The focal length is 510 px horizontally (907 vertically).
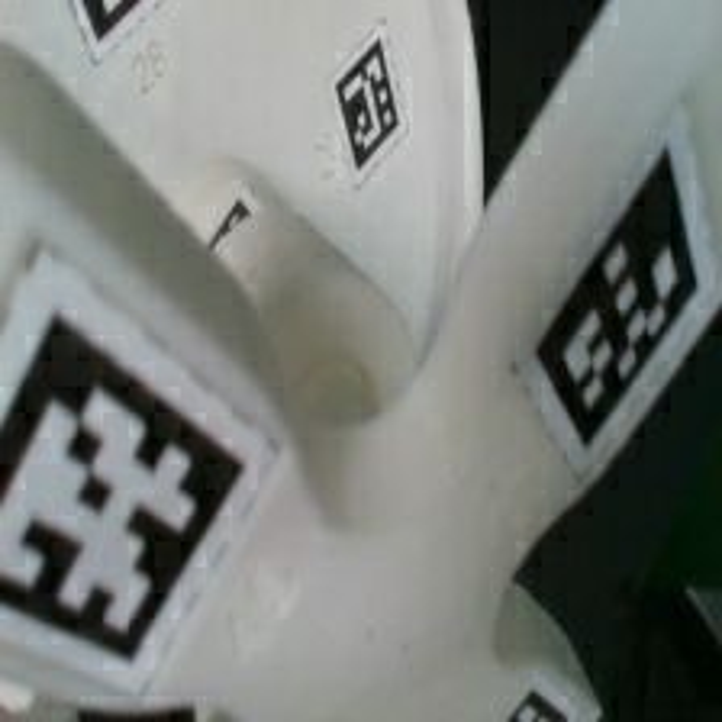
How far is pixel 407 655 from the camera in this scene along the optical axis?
7.6 centimetres

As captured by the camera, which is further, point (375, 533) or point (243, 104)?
point (243, 104)

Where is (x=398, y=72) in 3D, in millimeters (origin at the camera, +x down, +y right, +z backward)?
(-59, 12, -188)

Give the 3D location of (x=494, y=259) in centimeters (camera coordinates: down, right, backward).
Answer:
(-0.7, 1.6, -6.4)

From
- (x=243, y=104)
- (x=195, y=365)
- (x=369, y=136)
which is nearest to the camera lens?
(x=195, y=365)

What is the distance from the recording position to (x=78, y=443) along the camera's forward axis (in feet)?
0.146

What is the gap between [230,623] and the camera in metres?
0.060

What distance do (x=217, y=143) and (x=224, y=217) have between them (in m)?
0.033

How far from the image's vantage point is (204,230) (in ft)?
0.456

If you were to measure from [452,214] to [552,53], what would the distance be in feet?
0.227

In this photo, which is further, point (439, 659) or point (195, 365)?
point (439, 659)

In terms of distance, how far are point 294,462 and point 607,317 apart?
0.134ft

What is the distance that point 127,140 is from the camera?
0.152 m

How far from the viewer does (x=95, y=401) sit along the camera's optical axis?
0.044m

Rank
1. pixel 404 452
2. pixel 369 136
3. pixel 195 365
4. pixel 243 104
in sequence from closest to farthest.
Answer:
pixel 195 365
pixel 404 452
pixel 243 104
pixel 369 136

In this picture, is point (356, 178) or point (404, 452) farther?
point (356, 178)

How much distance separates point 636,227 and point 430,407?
0.028 m

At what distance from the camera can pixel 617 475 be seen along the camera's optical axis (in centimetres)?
30.6

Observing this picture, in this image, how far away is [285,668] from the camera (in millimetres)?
66

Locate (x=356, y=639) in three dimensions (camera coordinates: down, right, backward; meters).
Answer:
(0.022, -0.001, -0.070)

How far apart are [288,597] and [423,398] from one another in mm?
23

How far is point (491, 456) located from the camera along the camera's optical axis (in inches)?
2.65

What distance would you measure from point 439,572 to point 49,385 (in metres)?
0.050
